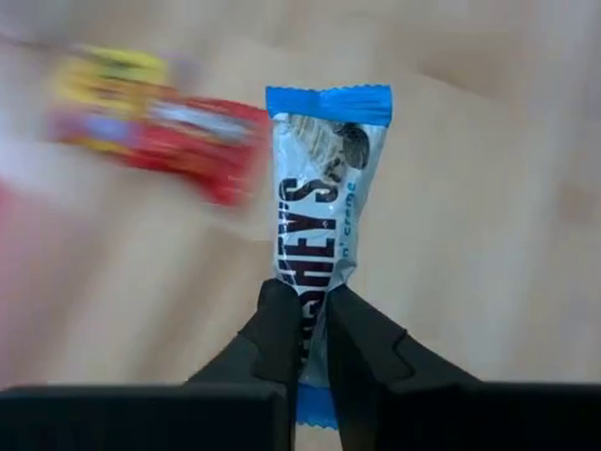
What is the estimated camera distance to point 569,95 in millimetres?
255

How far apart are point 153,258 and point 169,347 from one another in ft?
0.168

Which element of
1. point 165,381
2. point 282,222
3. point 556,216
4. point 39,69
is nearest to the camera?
point 282,222

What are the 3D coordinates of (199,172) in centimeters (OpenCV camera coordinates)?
(-5.9, -3.1, 23.3)

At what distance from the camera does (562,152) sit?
0.245 metres

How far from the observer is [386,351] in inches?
2.73

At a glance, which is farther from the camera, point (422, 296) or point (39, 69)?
point (39, 69)

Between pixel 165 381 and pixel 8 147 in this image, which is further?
pixel 8 147

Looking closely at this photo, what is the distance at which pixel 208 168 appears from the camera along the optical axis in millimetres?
235

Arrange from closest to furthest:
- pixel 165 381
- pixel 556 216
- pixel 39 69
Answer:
pixel 165 381
pixel 556 216
pixel 39 69

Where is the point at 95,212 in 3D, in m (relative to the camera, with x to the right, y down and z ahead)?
(-0.124, -0.008, 0.237)

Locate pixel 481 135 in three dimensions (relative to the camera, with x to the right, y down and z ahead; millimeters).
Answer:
(107, -53, 248)

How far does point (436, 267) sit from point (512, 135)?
0.094m

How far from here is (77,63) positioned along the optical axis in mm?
260

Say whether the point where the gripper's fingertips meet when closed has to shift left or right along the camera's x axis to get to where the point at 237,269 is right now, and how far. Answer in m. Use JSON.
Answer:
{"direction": "left", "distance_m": 0.038}

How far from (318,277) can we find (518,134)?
0.208 meters

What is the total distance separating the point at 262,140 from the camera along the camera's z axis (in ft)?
0.818

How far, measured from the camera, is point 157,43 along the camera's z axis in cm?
27.1

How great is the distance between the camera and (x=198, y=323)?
0.718 ft

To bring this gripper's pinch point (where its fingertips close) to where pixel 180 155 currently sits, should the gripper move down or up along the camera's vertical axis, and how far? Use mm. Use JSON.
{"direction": "up", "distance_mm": 60}

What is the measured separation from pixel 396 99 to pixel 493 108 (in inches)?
2.29

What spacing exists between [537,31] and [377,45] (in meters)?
0.101

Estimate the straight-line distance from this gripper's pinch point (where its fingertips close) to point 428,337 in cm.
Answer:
13.0

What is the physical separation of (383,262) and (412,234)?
23mm

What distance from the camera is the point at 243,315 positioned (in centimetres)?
22.0

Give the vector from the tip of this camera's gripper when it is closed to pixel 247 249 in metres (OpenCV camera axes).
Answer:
(-0.033, -0.006, 0.121)

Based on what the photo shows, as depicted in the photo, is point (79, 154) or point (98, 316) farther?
point (79, 154)
